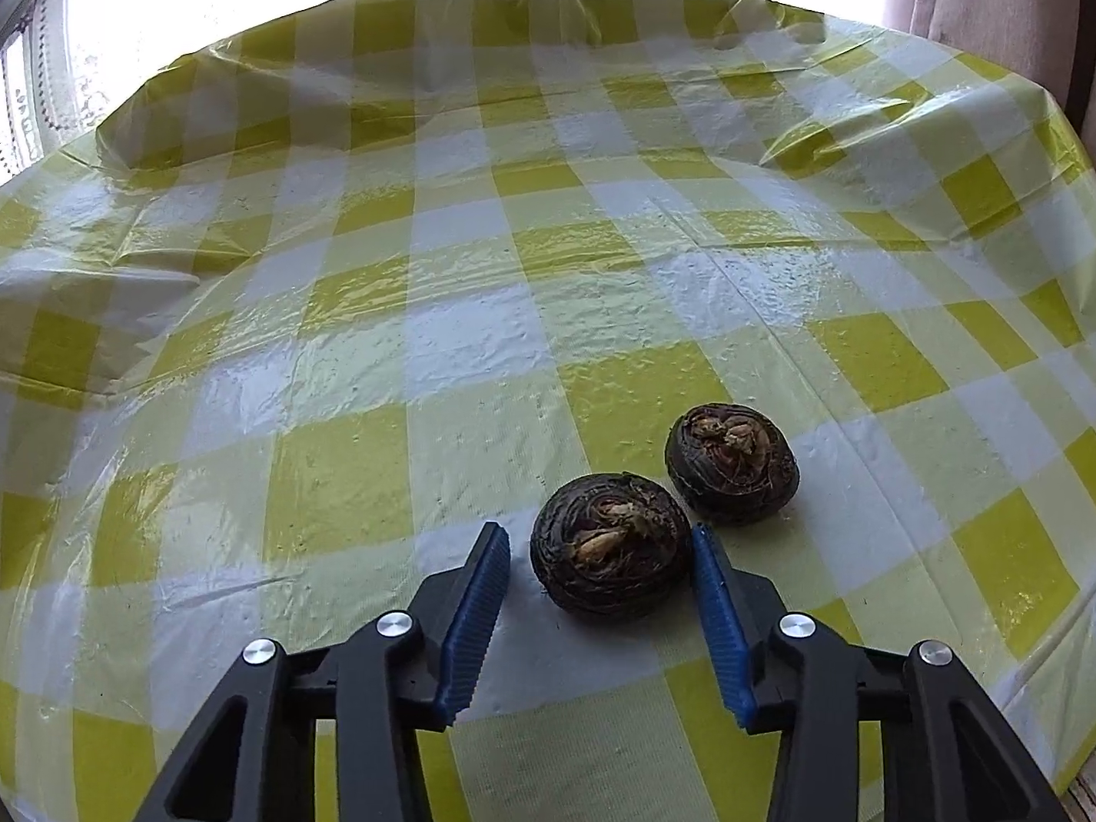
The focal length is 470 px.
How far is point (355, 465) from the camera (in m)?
0.144
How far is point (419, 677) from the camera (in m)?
0.067
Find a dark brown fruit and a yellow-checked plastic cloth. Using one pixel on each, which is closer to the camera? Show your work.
Dark brown fruit: pixel (611, 538), depth ≈ 10.5 cm
Yellow-checked plastic cloth: pixel (402, 261), depth ≈ 22.6 cm
Compare the depths: 10.5 < 22.6
Closer to the camera: dark brown fruit
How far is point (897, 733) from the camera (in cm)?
5.7
